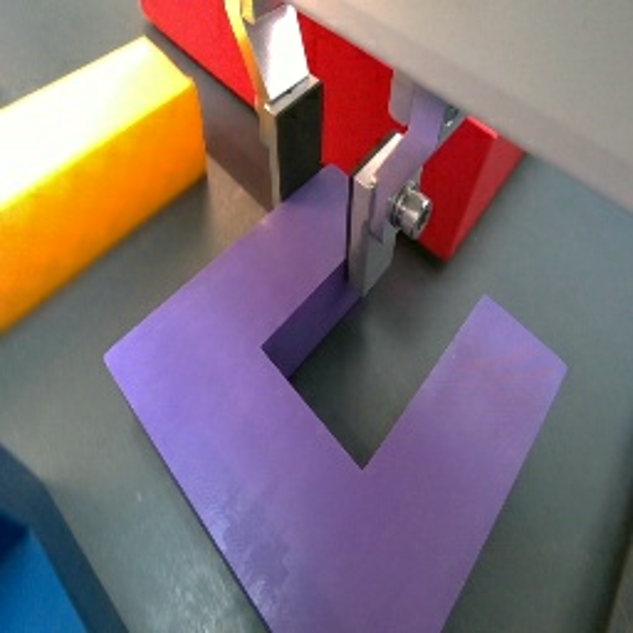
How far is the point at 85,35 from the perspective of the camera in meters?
0.24

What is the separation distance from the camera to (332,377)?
0.485 ft

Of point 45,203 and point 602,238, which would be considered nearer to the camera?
point 45,203

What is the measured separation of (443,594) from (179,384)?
0.280ft

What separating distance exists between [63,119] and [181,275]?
0.201 feet

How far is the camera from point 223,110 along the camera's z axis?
0.712 feet

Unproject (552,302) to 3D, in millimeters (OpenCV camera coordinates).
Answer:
(109, -4, 172)

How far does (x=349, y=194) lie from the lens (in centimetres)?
12.9

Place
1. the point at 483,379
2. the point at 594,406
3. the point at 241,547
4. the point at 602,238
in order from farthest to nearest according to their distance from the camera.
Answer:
the point at 602,238 → the point at 594,406 → the point at 483,379 → the point at 241,547

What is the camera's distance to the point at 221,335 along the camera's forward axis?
127 mm

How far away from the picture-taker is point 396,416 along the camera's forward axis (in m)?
0.14

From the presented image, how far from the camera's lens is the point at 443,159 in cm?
14.7

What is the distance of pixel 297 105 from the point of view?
0.460 feet

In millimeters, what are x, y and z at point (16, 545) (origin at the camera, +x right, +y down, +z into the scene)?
(-64, 37, 83)

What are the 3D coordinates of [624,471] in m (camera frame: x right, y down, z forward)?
(0.115, 0.042, 0.139)

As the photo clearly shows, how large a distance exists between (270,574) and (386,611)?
2.9 cm

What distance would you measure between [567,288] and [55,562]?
20.5 centimetres

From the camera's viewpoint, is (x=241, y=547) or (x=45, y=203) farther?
(x=45, y=203)

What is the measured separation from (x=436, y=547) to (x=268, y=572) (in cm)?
4.4

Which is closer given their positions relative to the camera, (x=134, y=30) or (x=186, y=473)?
(x=186, y=473)

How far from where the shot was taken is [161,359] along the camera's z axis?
0.12 meters

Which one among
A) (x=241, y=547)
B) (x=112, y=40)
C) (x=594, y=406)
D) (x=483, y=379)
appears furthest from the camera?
(x=112, y=40)
